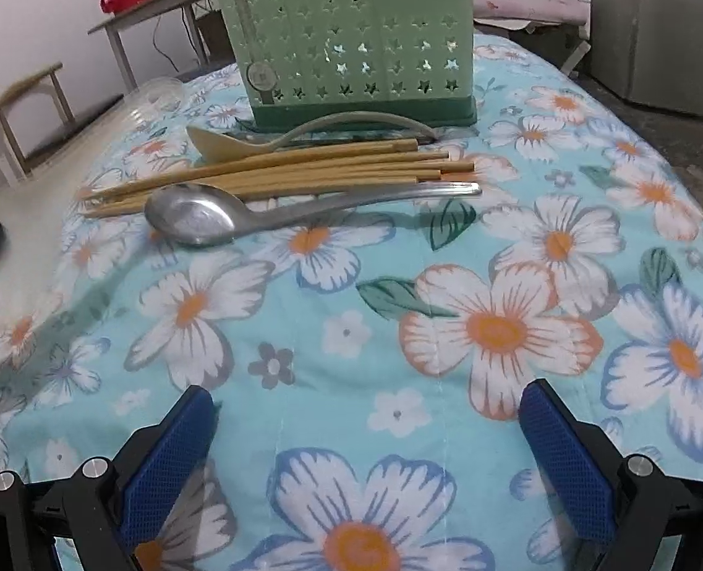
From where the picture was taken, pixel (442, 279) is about 148 mm away.
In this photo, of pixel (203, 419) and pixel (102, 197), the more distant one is pixel (102, 197).
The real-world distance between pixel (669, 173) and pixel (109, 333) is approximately 340 mm.
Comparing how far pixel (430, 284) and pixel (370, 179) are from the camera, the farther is pixel (370, 179).
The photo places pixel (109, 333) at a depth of 155 mm.
